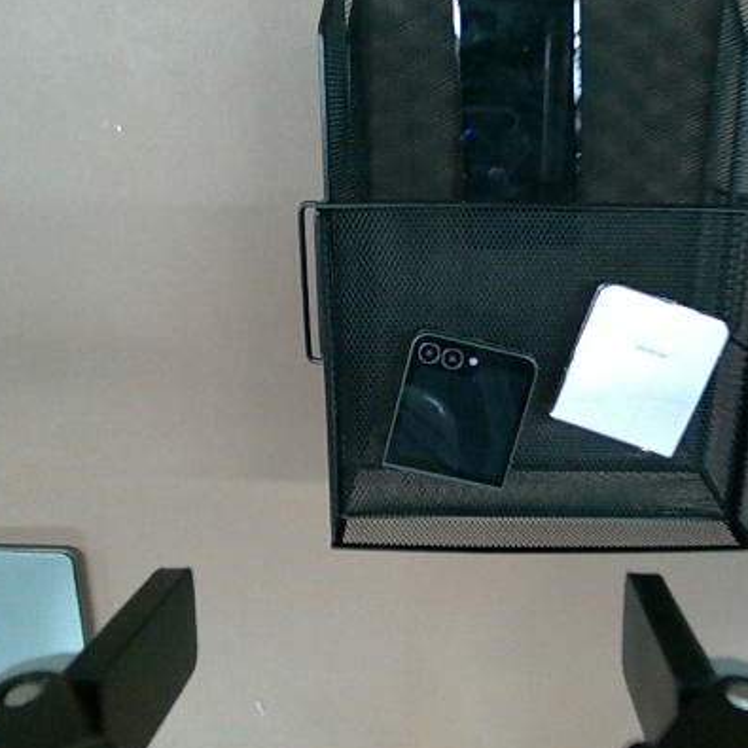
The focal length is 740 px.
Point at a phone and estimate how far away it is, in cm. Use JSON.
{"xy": [466, 389], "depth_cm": 40.7}
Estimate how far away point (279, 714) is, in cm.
64.2
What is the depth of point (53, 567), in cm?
59.6
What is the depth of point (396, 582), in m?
0.604
